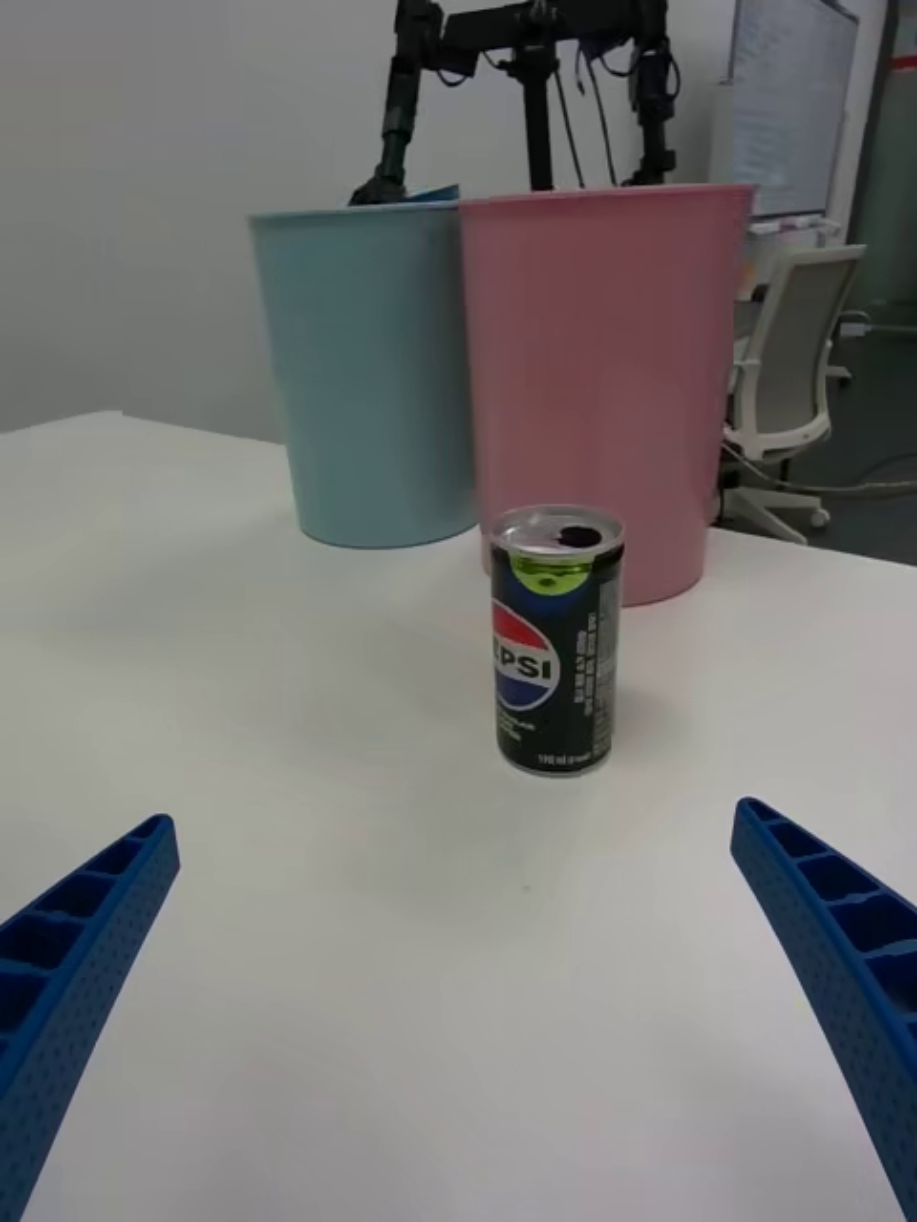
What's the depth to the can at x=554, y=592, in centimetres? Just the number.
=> 27.7
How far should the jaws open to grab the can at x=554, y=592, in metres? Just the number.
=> 0.048
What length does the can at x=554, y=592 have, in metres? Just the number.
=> 0.112
